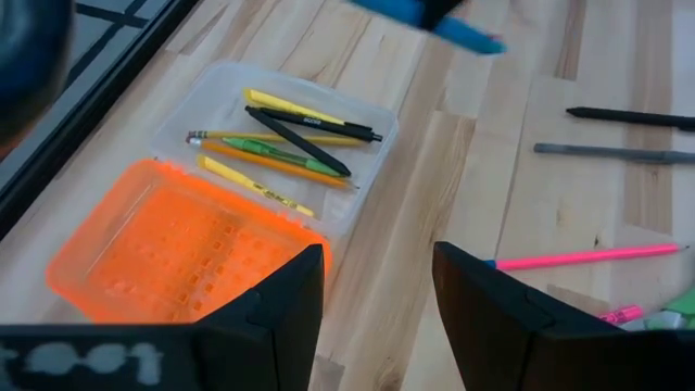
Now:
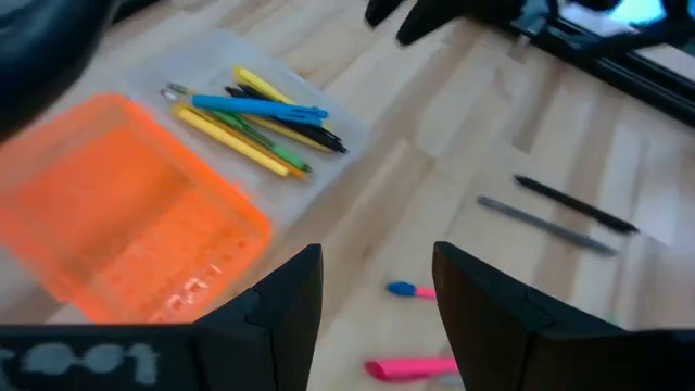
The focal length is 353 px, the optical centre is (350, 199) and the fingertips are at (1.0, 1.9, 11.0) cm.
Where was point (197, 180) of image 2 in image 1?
[244, 218]
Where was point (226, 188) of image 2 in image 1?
[274, 219]
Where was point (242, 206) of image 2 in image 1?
[295, 231]
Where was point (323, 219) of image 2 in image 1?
[379, 218]
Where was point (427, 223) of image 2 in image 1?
[486, 190]
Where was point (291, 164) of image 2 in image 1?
[328, 175]
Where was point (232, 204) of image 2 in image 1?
[285, 231]
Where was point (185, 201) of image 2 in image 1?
[241, 241]
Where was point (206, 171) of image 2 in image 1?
[250, 205]
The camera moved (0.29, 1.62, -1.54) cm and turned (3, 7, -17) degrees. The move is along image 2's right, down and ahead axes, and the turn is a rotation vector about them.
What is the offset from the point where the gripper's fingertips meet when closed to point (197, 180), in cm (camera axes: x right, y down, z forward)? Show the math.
In image 1: (244, 218)
Lens distortion: small
With the camera's turn undone = (244, 218) rotated by (-3, -7, 17) degrees = (192, 198)
Disparity in y = 198 - 180 = 18 px
Pixels from centre = 198 - 199 = -1 px
Depth = (focal length * move down - pixels from centre * move ahead) / disparity = (353 * 1.62 - (-1) * (-1.54)) / 18 = (571.86 - 1.54) / 18 = 570.32 / 18 = 31.7 cm
Right of the camera = (x - centre x) * depth / focal length = (197 - 350) * 31.7 / 353 = -13.7 cm
Down from the camera = (y - centre y) * depth / focal length = (180 - 199) * 31.7 / 353 = -1.7 cm
Offset = (right, down, depth) - fingertips = (-13.7, -1.7, 31.7) - (1.0, 1.9, 11.0) = (-14.7, -3.6, 20.7) cm
Between the fingers? no
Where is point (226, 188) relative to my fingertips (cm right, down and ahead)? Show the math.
In image 1: (274, 219)
Lens distortion: small
With the camera's turn undone = (274, 219) rotated by (-3, -7, 17) degrees = (222, 208)
Disparity in y = 208 - 188 = 20 px
Pixels from centre = 208 - 199 = 9 px
Depth = (focal length * move down - pixels from centre * move ahead) / disparity = (353 * 1.62 - 9 * (-1.54)) / 20 = (571.86 - (-13.86)) / 20 = 585.72 / 20 = 29.3 cm
Right of the camera = (x - centre x) * depth / focal length = (226 - 350) * 29.3 / 353 = -10.3 cm
Down from the camera = (y - centre y) * depth / focal length = (188 - 199) * 29.3 / 353 = -0.9 cm
Offset = (right, down, depth) - fingertips = (-10.3, -0.9, 29.3) - (1.0, 1.9, 11.0) = (-11.3, -2.8, 18.3) cm
Between the fingers? no
